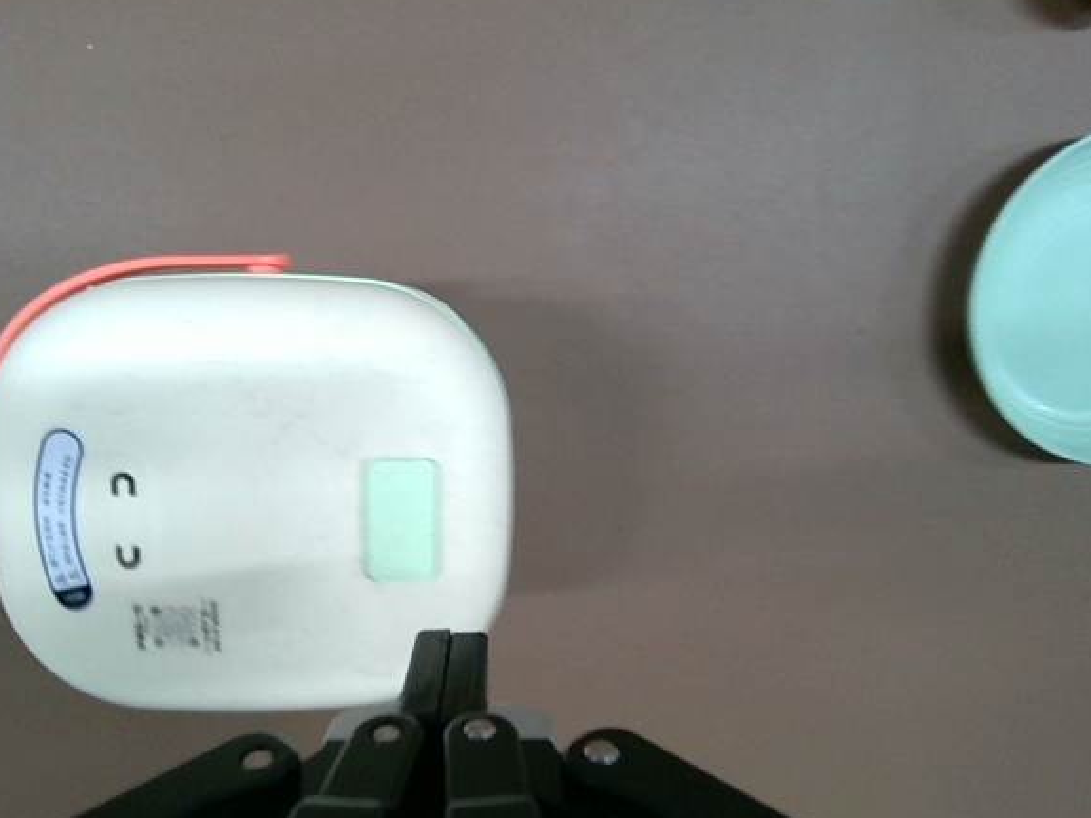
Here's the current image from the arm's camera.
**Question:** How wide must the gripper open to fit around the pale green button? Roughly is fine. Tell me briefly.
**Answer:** The pale green button measures 3 cm across.

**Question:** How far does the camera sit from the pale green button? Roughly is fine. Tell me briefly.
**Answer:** From where the picture was taken, the pale green button is about 25 cm away.

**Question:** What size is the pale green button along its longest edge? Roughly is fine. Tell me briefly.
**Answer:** A ruler laid along the pale green button would read about 4 cm.

